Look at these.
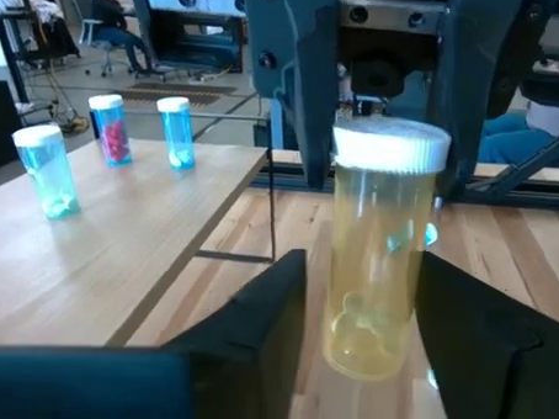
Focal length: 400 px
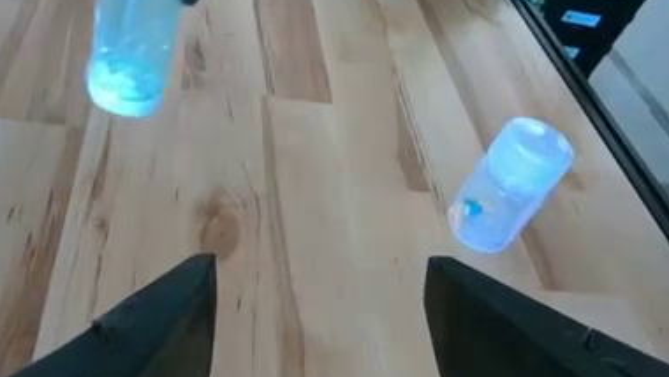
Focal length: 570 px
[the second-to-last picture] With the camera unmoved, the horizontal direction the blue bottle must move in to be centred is right.
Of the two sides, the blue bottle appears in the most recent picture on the right.
